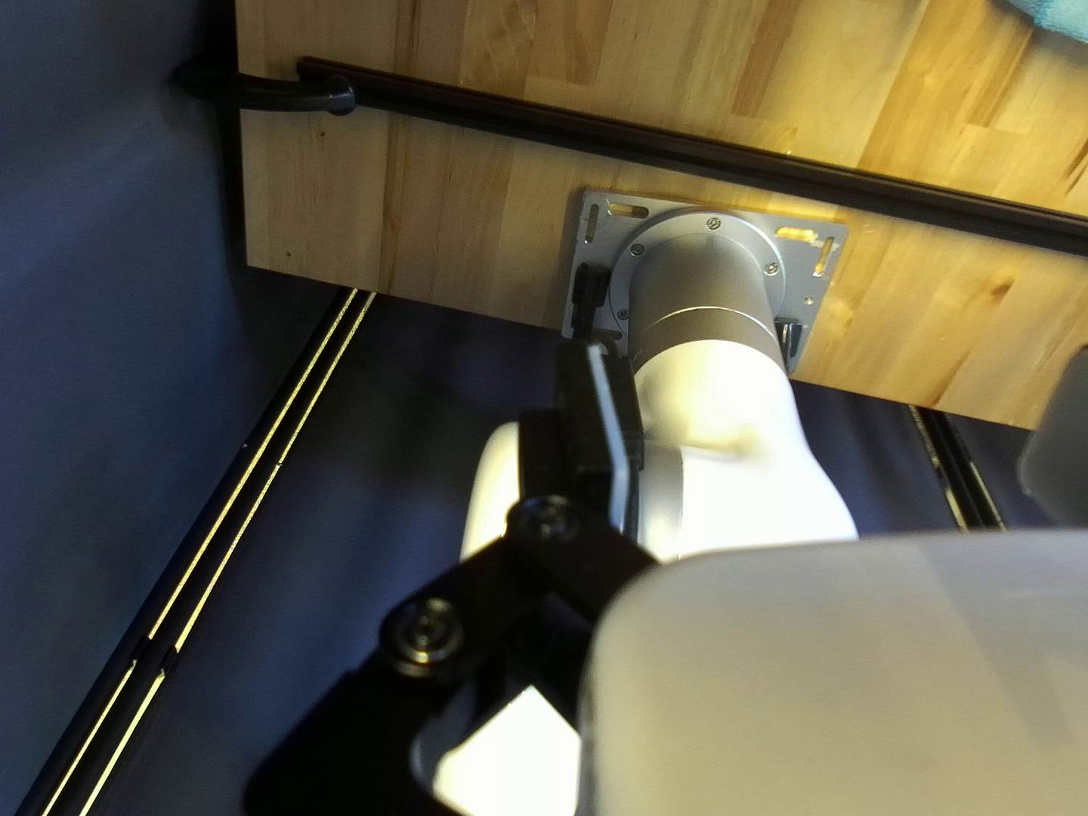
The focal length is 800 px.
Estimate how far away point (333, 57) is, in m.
0.536
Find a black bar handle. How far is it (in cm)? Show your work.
Pixel: (211, 83)
Endpoints: (172, 75), (355, 101)
Apparent span = sqrt((355 - 172)^2 + (101 - 75)^2) = 185 px
Actual span ≈ 11.9 cm
Distance = focal length * actual span / apparent span = 800 * 11.9 / 185 = 51.5 cm
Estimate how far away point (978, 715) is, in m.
0.063
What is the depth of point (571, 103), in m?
0.531
